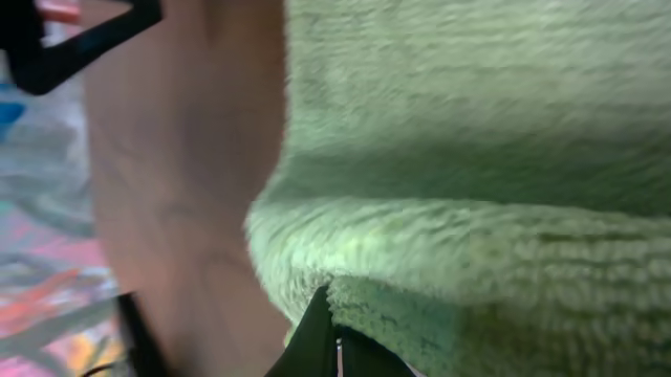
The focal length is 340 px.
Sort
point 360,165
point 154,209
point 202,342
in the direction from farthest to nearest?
point 154,209, point 202,342, point 360,165

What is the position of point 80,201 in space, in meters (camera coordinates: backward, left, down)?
(-0.907, 0.679, 0.039)

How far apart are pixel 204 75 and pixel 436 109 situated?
0.165 m

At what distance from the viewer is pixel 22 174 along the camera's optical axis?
2.657 feet

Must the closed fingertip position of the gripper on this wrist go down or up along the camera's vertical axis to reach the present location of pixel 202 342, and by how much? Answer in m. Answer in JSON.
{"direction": "down", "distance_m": 0.085}

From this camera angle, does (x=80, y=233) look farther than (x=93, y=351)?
No

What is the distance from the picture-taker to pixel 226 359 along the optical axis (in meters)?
0.225

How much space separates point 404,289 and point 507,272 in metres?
0.024

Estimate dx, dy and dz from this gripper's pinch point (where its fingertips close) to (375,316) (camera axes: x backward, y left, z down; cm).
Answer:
(1.4, -1.0, -0.4)

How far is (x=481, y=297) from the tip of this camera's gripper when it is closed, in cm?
4.0

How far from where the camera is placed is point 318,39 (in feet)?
0.389

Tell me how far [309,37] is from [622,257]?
0.108 metres

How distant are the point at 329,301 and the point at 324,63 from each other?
7.9 cm

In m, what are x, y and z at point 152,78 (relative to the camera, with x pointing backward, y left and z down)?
(-0.287, 0.153, -0.093)

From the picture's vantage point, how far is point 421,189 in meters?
0.094

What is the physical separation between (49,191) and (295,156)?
3.311 feet

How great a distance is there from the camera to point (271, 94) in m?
0.155

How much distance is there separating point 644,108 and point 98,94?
61.4 centimetres

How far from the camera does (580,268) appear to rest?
6.5 centimetres

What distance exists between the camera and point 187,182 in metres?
0.248

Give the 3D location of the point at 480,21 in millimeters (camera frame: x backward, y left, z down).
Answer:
(-79, -34, -39)

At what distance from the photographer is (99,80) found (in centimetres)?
48.4

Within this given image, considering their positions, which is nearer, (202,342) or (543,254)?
(543,254)

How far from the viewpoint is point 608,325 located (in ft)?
0.204

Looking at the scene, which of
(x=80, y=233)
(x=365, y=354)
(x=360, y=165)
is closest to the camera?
(x=365, y=354)

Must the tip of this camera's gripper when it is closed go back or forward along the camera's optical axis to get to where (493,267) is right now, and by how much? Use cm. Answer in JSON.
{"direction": "back", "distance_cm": 2.2}

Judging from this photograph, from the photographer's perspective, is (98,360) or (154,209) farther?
(98,360)
